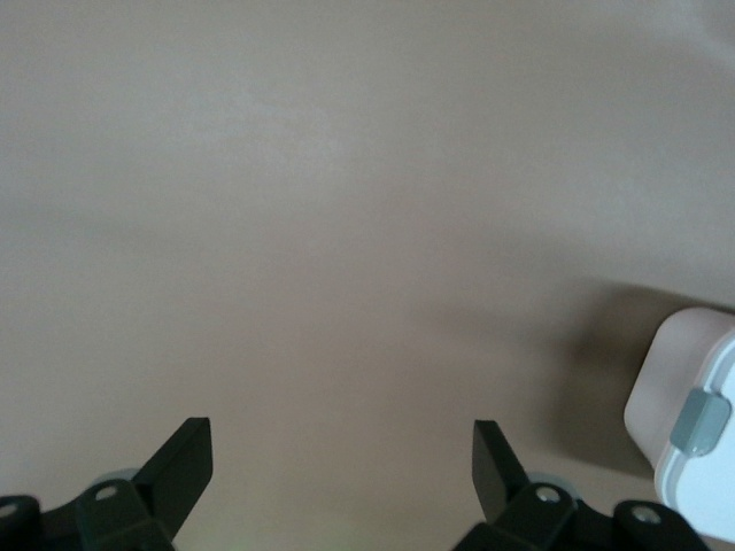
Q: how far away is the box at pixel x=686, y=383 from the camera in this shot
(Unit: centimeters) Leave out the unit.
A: 45.2
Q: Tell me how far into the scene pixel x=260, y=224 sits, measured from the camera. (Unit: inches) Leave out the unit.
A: 22.7
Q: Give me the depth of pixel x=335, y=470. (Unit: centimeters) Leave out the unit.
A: 63.7
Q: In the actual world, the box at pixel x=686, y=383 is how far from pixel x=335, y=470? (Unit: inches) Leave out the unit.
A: 17.7
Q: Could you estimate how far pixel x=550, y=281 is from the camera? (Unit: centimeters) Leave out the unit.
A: 55.8
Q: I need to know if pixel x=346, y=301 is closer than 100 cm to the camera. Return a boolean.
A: true
